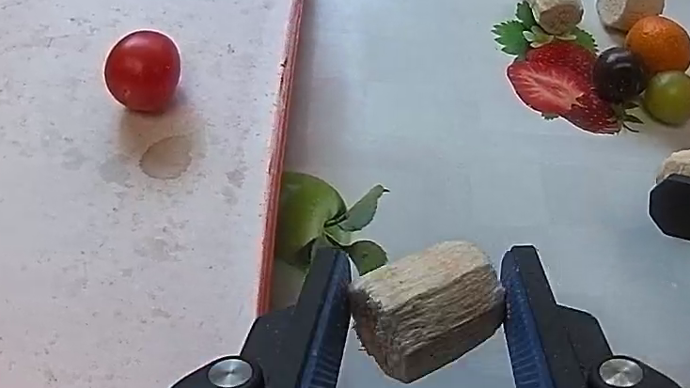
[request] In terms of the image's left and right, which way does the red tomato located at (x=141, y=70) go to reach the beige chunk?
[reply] right
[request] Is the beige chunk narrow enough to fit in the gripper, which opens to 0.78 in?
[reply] Nope.
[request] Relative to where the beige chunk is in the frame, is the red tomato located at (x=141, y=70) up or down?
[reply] up
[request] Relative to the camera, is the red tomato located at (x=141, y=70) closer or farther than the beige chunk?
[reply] farther
